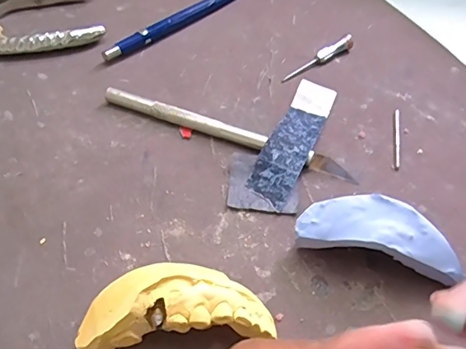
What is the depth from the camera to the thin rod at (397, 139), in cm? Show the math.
Edges: (396, 108), (397, 170)
Real size parallel to the image plane ≈ 3.3 cm
Size in the image = sqrt((397 - 396)^2 + (170 - 108)^2) = 62 px
Focal length ≈ 470 px
Distance = focal length * real size / size in the image = 470 * 3.3 / 62 = 25.0 cm
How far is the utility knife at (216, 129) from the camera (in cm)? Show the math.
Edges: (106, 92), (345, 170)
Real size parallel to the image plane ≈ 13.0 cm
Size in the image = sqrt((345 - 106)^2 + (170 - 92)^2) = 251 px
Distance = focal length * real size / size in the image = 470 * 13.0 / 251 = 24.3 cm
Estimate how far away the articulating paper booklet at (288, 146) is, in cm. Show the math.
Edges: (303, 78), (257, 210)
Real size parallel to the image plane ≈ 7.2 cm
Size in the image = sqrt((303 - 257)^2 + (210 - 78)^2) = 140 px
Distance = focal length * real size / size in the image = 470 * 7.2 / 140 = 24.2 cm
